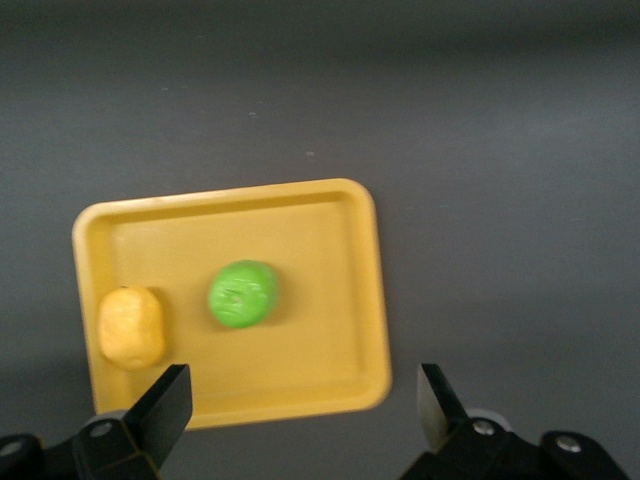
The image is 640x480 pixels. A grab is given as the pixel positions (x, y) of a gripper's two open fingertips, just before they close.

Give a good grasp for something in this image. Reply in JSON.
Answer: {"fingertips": [[215, 265], [274, 319]]}

